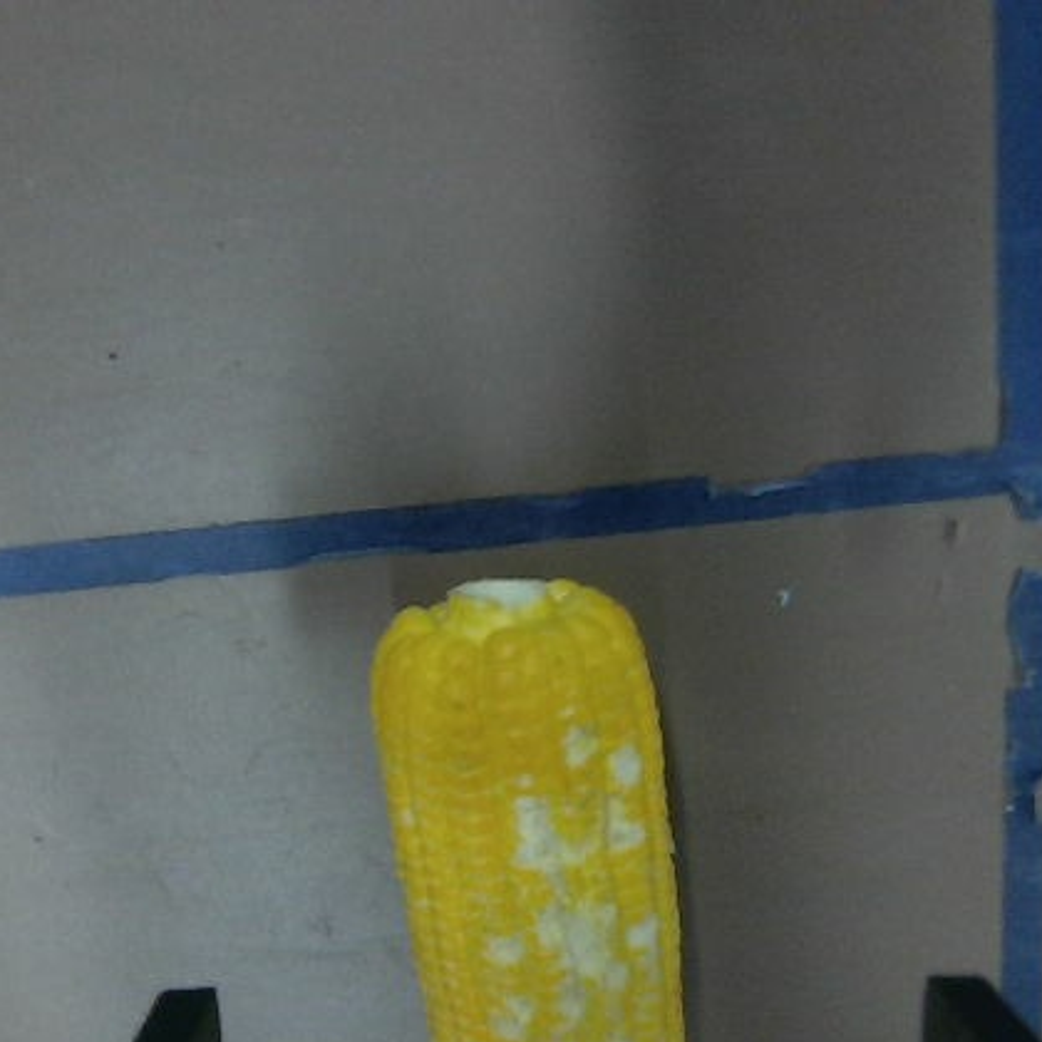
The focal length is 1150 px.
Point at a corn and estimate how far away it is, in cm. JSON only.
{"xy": [512, 693], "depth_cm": 18.9}
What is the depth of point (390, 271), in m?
0.21
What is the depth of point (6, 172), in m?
0.21
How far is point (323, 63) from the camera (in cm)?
20.2
